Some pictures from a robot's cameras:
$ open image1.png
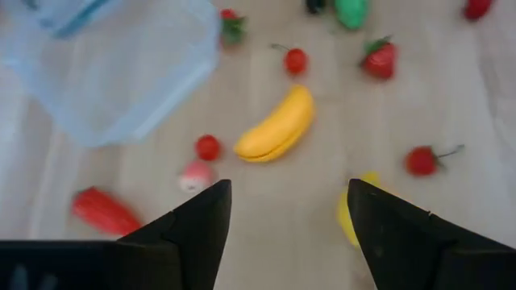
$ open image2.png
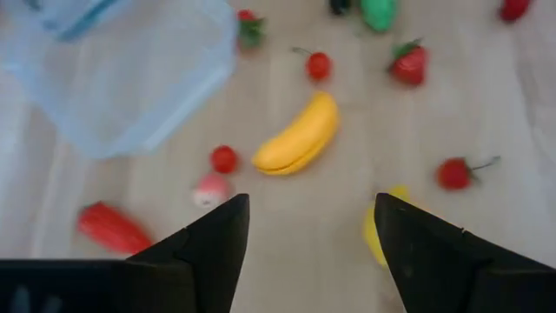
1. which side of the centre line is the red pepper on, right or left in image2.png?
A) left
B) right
A
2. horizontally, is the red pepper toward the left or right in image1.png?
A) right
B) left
B
